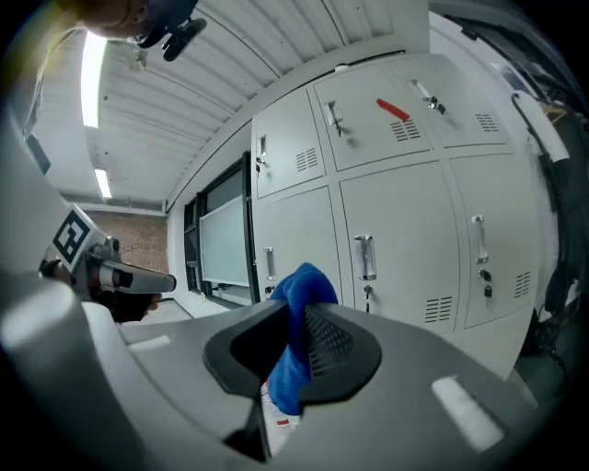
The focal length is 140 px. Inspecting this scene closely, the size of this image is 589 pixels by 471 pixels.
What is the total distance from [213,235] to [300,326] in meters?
2.565

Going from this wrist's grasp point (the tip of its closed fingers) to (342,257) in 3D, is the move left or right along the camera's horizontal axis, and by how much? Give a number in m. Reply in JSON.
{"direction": "right", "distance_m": 0.120}

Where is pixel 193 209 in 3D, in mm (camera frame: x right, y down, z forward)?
(-2522, -594, 2935)

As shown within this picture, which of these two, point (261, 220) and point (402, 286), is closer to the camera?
point (402, 286)

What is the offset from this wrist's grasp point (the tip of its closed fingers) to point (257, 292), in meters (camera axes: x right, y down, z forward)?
(-0.441, 0.627, 1.375)

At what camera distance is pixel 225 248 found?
2.008 meters

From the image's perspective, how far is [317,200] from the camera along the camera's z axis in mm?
368

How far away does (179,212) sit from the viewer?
2891 millimetres

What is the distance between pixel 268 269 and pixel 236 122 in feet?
6.060

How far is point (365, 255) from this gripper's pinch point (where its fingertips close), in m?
0.257

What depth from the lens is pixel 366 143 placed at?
0.989 ft

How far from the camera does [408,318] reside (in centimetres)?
24.0

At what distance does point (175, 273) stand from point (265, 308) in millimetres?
4019

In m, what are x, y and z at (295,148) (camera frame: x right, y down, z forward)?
(-0.002, -0.276, 0.410)

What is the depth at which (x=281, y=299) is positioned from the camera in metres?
0.102

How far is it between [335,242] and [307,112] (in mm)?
447

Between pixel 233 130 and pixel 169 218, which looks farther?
pixel 169 218

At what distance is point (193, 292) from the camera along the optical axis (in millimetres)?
2569

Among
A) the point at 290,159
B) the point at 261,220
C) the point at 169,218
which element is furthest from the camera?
the point at 169,218

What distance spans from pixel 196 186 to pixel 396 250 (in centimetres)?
321.0

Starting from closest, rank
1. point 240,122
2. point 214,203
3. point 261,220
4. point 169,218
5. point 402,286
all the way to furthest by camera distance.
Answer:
point 402,286 → point 261,220 → point 240,122 → point 214,203 → point 169,218

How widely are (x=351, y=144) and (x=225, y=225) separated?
6.994 feet

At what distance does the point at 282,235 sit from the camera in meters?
0.421

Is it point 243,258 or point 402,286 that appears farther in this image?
point 243,258

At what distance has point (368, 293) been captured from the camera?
0.292m

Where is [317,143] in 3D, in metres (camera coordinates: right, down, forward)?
(0.062, -0.272, 0.373)

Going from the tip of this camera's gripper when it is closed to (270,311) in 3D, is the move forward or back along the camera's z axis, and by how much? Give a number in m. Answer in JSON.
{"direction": "back", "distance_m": 0.025}
